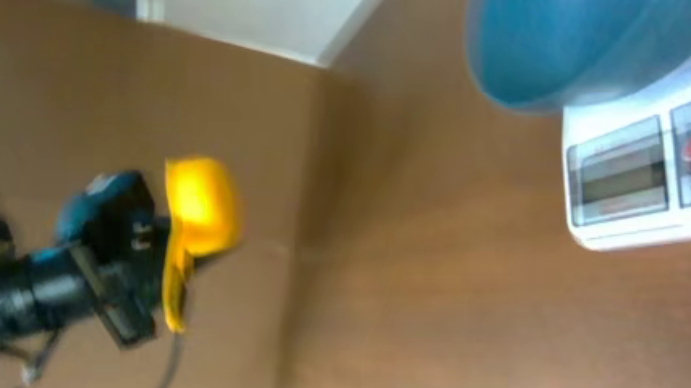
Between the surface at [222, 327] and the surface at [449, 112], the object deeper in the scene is the surface at [222, 327].
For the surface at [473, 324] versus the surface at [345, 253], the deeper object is the surface at [345, 253].
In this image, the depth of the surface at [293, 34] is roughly 106.8 cm.
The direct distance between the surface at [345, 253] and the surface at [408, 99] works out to 24.0 cm.
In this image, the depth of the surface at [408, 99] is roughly 68.7 cm.
